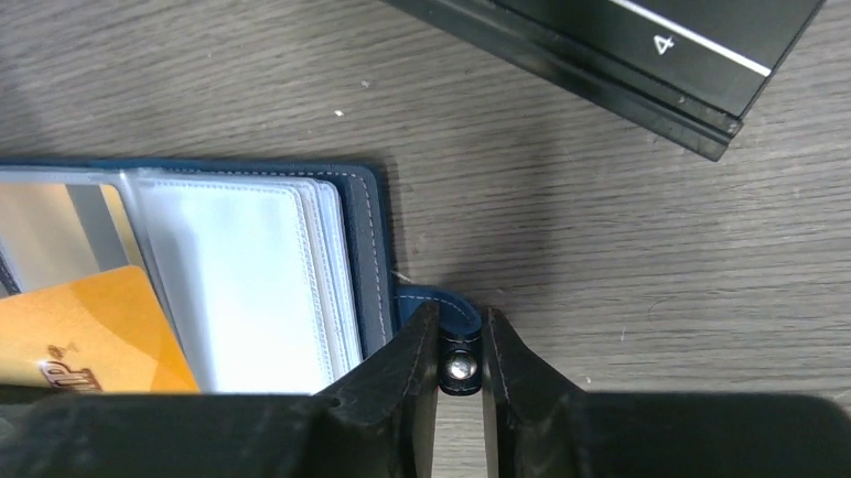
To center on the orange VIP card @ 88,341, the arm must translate left.
